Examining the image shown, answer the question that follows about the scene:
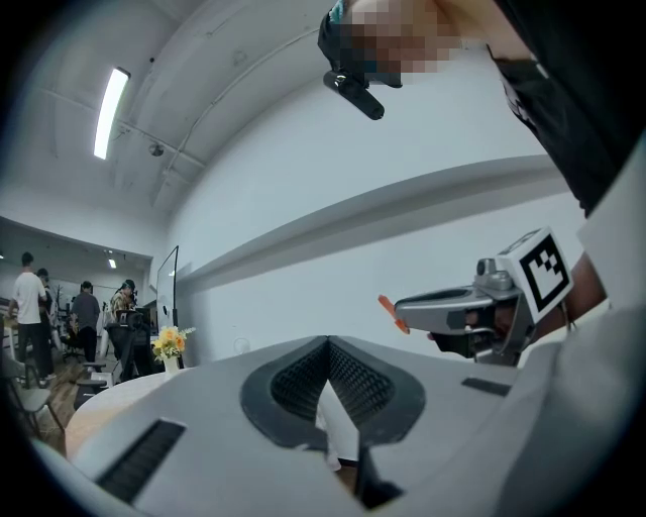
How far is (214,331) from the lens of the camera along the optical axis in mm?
1129

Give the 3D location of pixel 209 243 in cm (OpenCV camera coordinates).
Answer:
(-90.9, -13.2, 103.3)

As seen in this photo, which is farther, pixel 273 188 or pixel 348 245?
pixel 273 188

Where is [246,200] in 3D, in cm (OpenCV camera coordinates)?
(-50.5, -39.1, 88.9)

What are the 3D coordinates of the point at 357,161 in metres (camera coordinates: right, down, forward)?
(0.145, -0.435, 0.588)

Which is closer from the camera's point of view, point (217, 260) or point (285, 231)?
point (285, 231)

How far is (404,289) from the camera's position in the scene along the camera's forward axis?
1.900 ft

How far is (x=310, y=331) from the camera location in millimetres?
734

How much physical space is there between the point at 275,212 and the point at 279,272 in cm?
34.1

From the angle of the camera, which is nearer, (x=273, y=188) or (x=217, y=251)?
(x=273, y=188)

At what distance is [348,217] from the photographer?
725 millimetres

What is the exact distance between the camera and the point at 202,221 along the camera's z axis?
1.191 meters

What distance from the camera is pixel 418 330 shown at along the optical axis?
0.529m

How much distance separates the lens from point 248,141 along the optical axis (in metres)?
1.095

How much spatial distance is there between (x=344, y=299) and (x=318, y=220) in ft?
1.279

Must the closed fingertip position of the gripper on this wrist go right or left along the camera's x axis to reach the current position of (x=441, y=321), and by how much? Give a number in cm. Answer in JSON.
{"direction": "right", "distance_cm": 10.9}

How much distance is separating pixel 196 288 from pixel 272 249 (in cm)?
123.0

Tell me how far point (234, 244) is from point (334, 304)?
2.264 feet

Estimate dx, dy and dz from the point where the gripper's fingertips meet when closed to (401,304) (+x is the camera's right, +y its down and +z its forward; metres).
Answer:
(0.083, -0.001, 0.057)

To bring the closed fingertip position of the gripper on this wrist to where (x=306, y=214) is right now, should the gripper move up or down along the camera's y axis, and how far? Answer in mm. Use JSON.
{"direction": "up", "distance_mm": 256}

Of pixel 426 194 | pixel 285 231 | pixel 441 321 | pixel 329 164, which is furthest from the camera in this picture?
pixel 285 231

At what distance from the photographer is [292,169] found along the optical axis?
753 millimetres

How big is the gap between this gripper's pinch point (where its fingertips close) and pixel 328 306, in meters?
0.624

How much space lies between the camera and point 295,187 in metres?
0.715

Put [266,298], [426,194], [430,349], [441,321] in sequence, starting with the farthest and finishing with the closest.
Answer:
[266,298] > [426,194] > [430,349] > [441,321]

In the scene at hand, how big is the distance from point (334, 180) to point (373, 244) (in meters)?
0.335

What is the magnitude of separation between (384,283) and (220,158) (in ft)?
6.729
